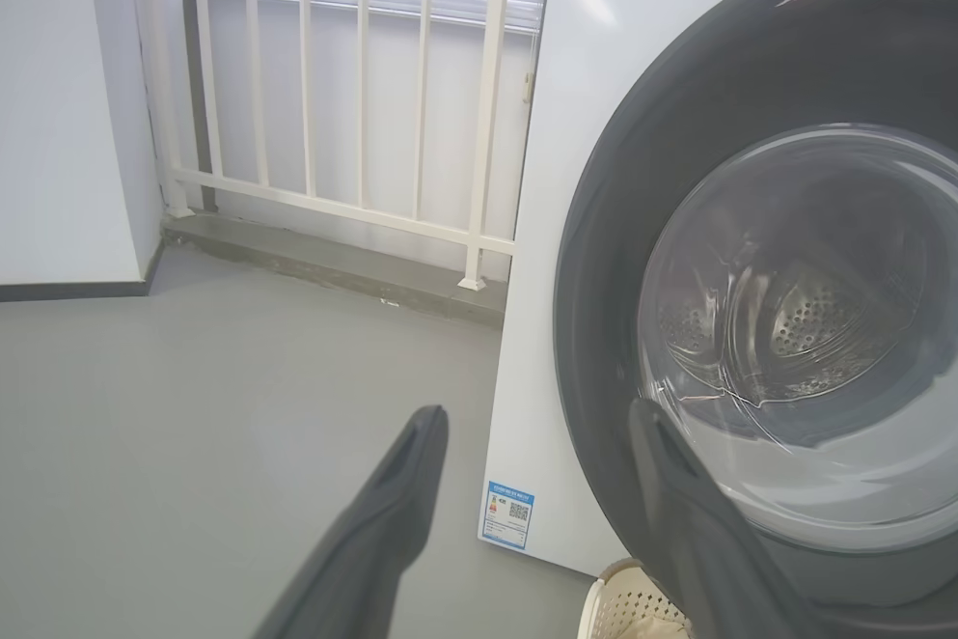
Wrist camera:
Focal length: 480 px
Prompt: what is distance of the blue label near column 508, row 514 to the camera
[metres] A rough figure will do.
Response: 0.64 m

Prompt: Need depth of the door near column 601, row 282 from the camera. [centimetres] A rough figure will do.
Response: 47 cm

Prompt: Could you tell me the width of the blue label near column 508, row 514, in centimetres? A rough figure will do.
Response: 6 cm

